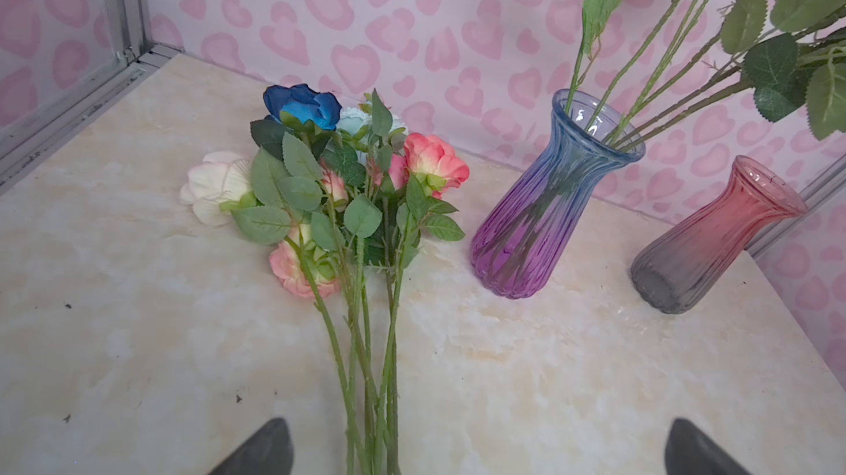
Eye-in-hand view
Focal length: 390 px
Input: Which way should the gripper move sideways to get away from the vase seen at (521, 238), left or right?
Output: left
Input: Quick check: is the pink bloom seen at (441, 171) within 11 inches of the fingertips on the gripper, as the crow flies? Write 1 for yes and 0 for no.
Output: 0
